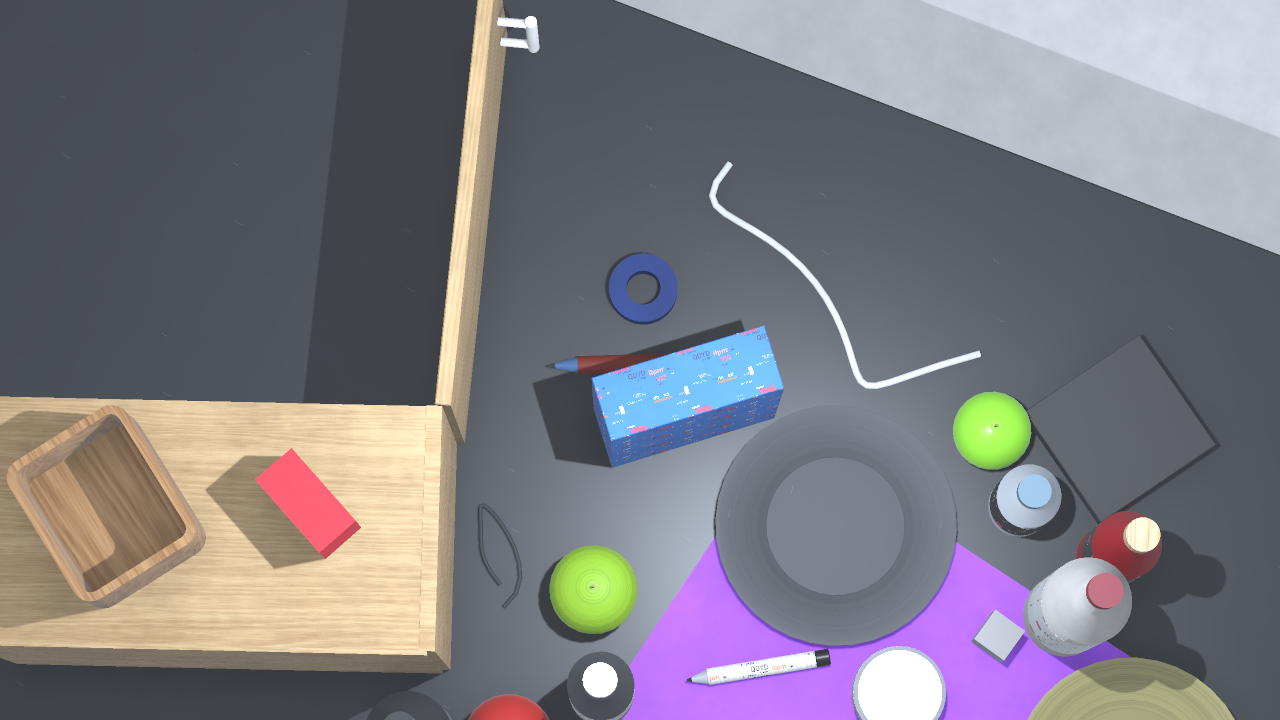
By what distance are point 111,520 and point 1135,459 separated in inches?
37.51

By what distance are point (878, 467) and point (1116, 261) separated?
0.981 feet

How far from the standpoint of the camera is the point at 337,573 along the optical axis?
10.294 feet

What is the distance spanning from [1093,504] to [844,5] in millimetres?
1042

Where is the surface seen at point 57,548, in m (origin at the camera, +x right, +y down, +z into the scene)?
(-0.484, 0.157, 3.060)

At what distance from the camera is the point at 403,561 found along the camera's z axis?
3139 mm

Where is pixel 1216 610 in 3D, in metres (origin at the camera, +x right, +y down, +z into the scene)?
(0.535, 0.233, 3.419)

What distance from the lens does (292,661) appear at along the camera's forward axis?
326.6 cm

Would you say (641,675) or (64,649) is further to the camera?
(641,675)

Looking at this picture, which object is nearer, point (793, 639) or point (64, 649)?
point (64, 649)

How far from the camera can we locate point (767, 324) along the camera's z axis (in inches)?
136.00

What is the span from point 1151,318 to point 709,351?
1.561 ft

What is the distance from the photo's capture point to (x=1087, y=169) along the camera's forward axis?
4.25 m

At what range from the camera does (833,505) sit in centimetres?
342.6

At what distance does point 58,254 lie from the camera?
346.1 cm

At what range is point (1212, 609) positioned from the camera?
3.42m

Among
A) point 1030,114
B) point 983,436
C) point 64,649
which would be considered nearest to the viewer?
point 64,649
